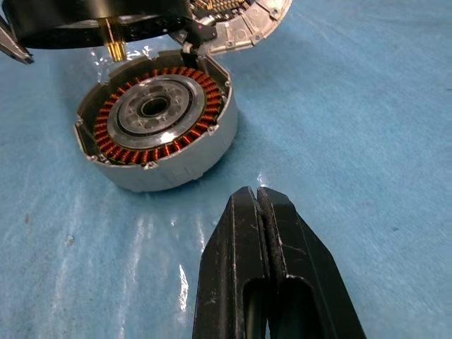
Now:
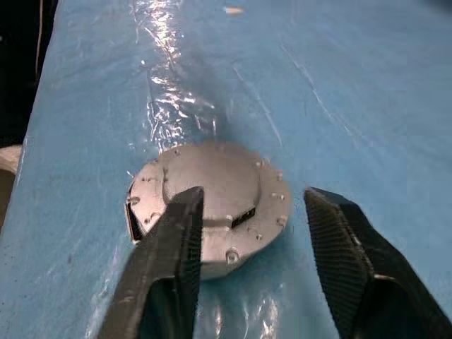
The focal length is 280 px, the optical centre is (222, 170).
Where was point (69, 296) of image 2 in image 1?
[32, 254]
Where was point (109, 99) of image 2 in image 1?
[47, 58]
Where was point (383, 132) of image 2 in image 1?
[348, 19]
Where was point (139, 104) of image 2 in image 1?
[81, 55]
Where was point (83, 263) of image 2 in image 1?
[43, 219]
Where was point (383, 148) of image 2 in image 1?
[350, 34]
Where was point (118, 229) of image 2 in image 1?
[76, 178]
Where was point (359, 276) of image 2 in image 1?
on the gripper
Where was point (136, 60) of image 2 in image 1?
hidden
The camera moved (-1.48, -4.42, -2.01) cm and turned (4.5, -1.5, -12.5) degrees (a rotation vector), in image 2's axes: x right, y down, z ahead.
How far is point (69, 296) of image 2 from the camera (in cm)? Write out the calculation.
In image 1: (32, 254)
Lens distortion: small
With the camera's turn undone = (32, 254) rotated by (-4.5, 1.5, 12.5) degrees = (23, 234)
Shift in y = 234 - 296 = -62 px
Pixels from centre = 234 - 170 = 64 px
Depth = (focal length × move down - pixels from centre × move ahead) / shift = (280 × (-4.42) - 64 × (-2.01)) / (-62) = (-1237.6 - (-128.64)) / (-62) = -1108.96 / (-62) = 17.9 cm
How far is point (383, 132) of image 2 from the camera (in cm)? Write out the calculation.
In image 1: (348, 19)
Lens distortion: small
With the camera's turn undone = (348, 19) rotated by (-4.5, 1.5, 12.5) degrees = (379, 75)
Shift in y = 75 - 132 = -57 px
Pixels from centre = 75 - 170 = -95 px
Depth = (focal length × move down - pixels from centre × move ahead) / shift = (280 × (-4.42) - (-95) × (-2.01)) / (-57) = (-1237.6 - 190.95) / (-57) = -1428.55 / (-57) = 25.1 cm
